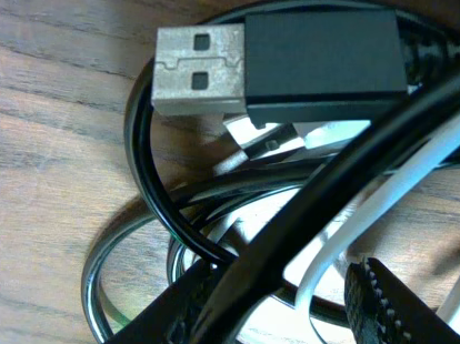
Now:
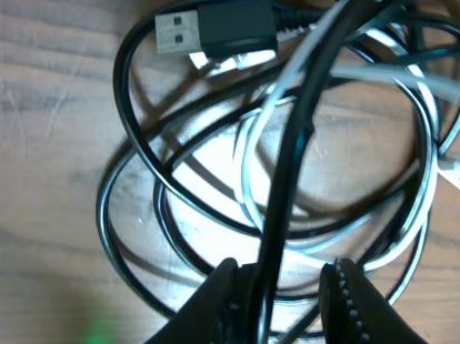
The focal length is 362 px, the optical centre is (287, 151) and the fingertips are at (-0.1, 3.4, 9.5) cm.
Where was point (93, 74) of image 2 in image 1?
[90, 130]
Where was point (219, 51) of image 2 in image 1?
[282, 114]
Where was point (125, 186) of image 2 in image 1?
[141, 264]
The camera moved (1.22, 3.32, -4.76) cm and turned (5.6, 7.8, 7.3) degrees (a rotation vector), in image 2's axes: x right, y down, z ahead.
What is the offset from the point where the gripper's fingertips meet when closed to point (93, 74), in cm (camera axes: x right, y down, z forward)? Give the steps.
Same point in image 1: (90, 130)
Lens distortion: small
With the camera's turn undone = (90, 130) rotated by (-5.6, -7.8, -7.3) degrees = (21, 196)
Shift in y = 196 - 74 = 122 px
Pixels from centre = 196 - 151 = 45 px
Depth = (focal length * move down - pixels from centre * move ahead) / shift = (362 * 3.32 - 45 * (-4.76)) / 122 = (1201.84 - (-214.2)) / 122 = 1416.04 / 122 = 11.6 cm
Right of the camera = (x - centre x) * depth / focal length = (93 - 287) * 11.6 / 362 = -6.2 cm
Down from the camera = (y - centre y) * depth / focal length = (74 - 151) * 11.6 / 362 = -2.5 cm
Offset = (right, down, depth) - fingertips = (-6.2, -2.5, 11.6) - (-0.1, 3.4, 9.5) = (-6.1, -5.9, 2.1) cm
Would the fingertips close on that exact spot? no
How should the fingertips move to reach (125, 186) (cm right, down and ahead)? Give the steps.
Same point in image 1: (141, 264)
Lens distortion: small
With the camera's turn undone = (141, 264) rotated by (-5.6, -7.8, -7.3) degrees = (93, 337)
Shift in y = 337 - 186 = 151 px
Pixels from centre = 337 - 151 = 186 px
Depth = (focal length * move down - pixels from centre * move ahead) / shift = (362 * 3.32 - 186 * (-4.76)) / 151 = (1201.84 - (-885.36)) / 151 = 2087.2 / 151 = 13.8 cm
Right of the camera = (x - centre x) * depth / focal length = (125 - 287) * 13.8 / 362 = -6.2 cm
Down from the camera = (y - centre y) * depth / focal length = (186 - 151) * 13.8 / 362 = 1.3 cm
Offset = (right, down, depth) - fingertips = (-6.2, 1.3, 13.8) - (-0.1, 3.4, 9.5) = (-6.1, -2.1, 4.3) cm
Would the fingertips close on that exact spot? no
